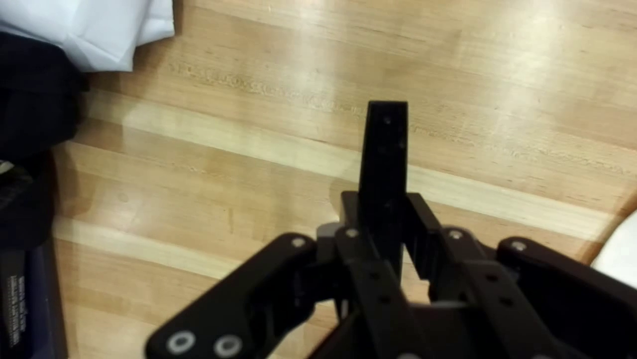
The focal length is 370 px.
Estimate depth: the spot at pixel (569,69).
around 10.3 in
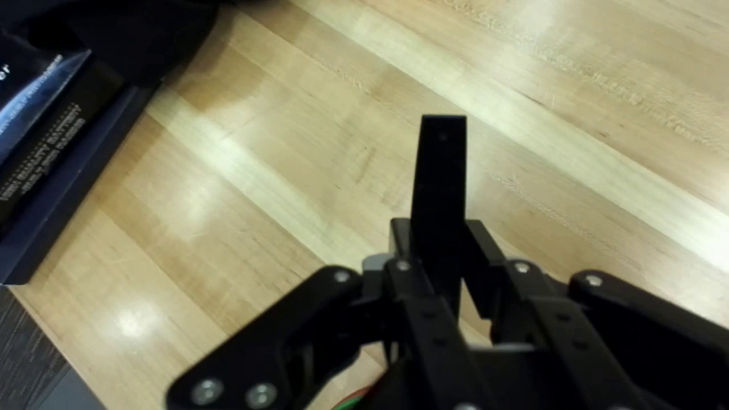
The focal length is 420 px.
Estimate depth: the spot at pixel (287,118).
around 12.1 in
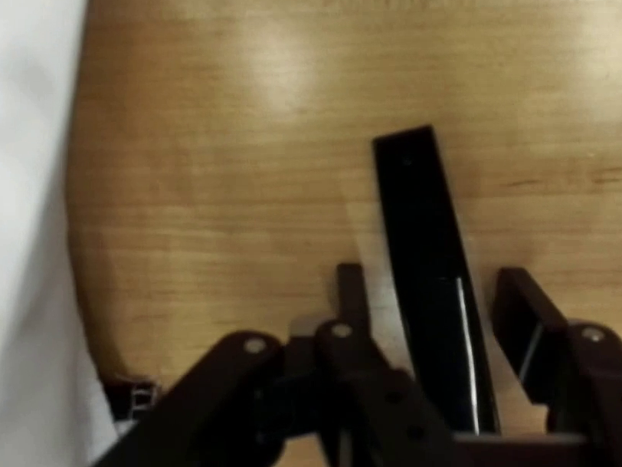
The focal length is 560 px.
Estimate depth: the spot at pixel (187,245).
around 6.4 in
